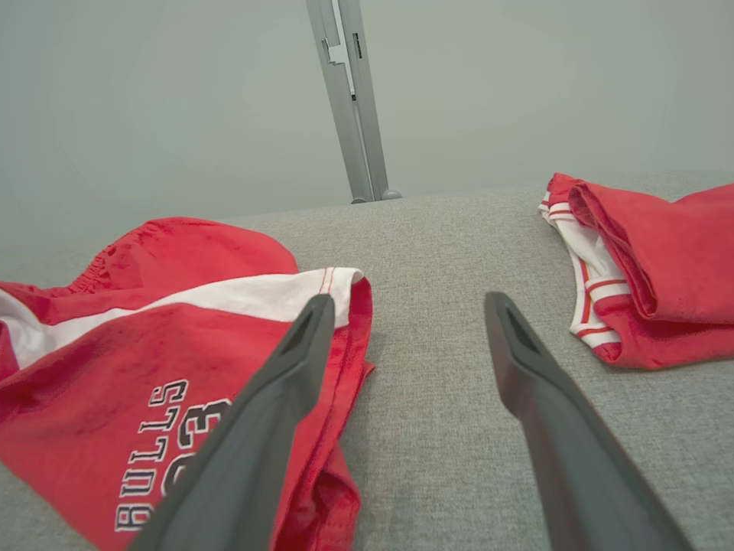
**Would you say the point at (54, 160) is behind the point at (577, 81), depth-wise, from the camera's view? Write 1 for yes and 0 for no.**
1

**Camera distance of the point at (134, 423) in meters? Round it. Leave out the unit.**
0.17

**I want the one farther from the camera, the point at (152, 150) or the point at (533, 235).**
point at (152, 150)

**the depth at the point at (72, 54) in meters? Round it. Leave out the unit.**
0.60

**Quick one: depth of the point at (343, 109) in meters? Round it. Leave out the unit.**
0.62

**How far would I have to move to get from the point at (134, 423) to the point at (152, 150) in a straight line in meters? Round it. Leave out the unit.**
0.64

